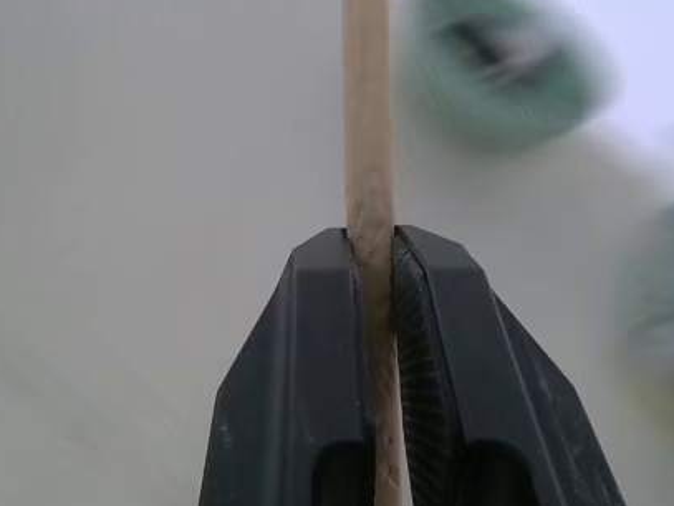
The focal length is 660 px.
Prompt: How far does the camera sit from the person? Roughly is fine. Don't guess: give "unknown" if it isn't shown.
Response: unknown

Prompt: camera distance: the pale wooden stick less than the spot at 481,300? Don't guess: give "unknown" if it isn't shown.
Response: Nope.

